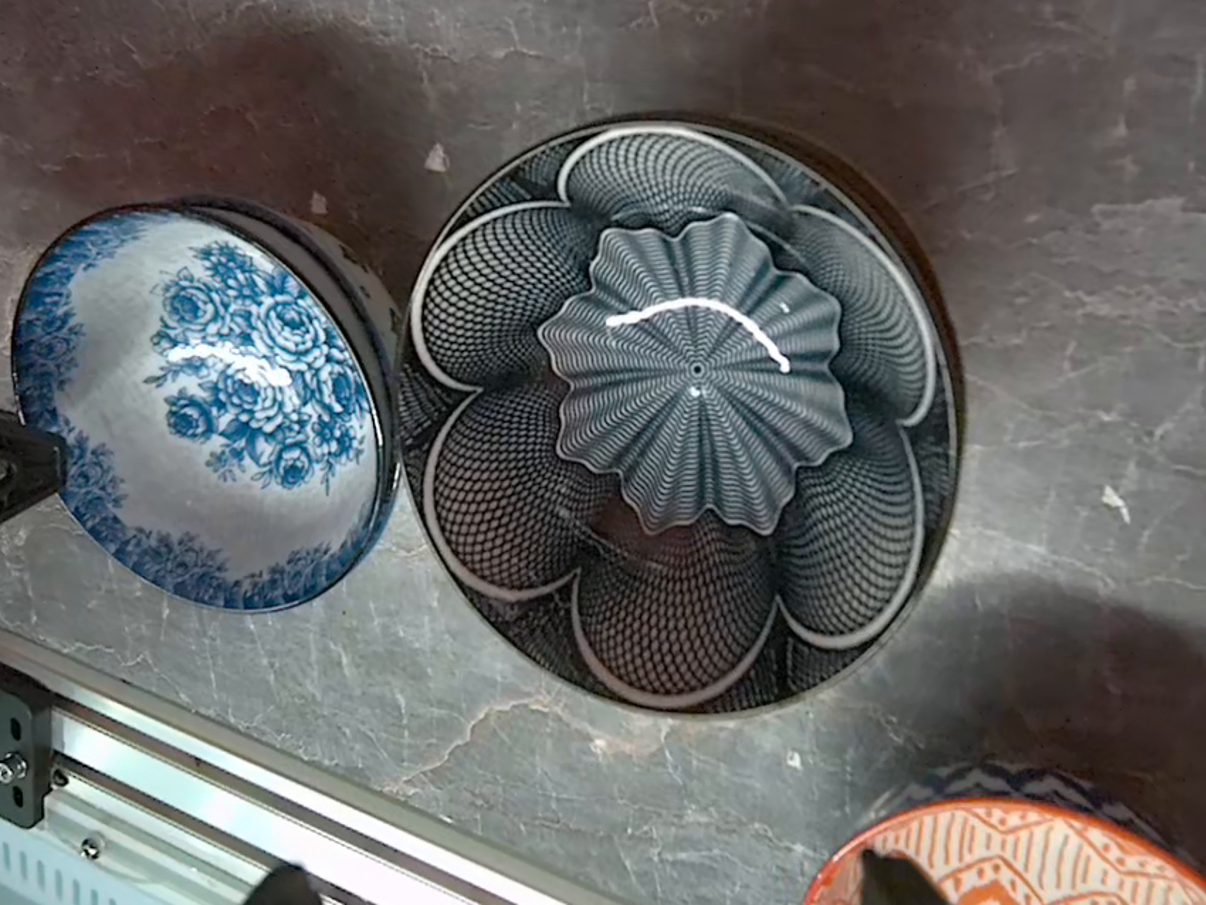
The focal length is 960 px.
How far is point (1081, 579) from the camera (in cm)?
26.9
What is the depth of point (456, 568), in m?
0.211
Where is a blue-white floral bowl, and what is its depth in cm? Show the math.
Position in the image: (200, 355)
Edge pixels: (198, 203), (209, 604)
Apparent span = √((209 - 198)² + (604 - 203)²) = 401 px
True span ≈ 11.9 cm
Depth = focal length · true span / apparent span = 960 · 11.9 / 401 = 28.5 cm
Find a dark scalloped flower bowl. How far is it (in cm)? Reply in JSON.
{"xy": [683, 439], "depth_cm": 23.4}
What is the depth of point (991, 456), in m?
0.270
